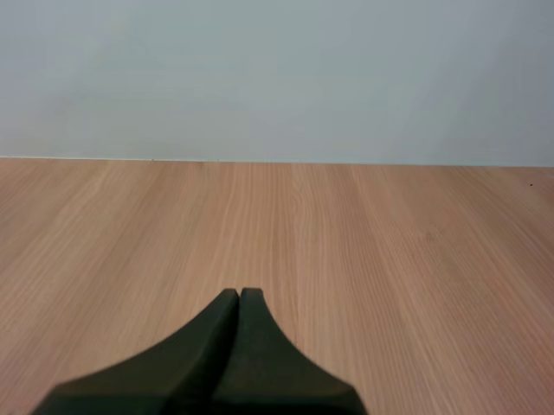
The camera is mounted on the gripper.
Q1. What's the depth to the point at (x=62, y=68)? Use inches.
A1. 16.2 in.

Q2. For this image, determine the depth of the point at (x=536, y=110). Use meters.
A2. 0.445 m.

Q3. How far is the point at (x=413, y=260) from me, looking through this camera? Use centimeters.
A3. 32.3 cm.

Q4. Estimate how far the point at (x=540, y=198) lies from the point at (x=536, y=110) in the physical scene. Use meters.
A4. 0.123 m.

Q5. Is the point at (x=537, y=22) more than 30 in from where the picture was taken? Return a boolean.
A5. False

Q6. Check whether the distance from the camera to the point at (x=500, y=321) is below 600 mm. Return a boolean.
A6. True

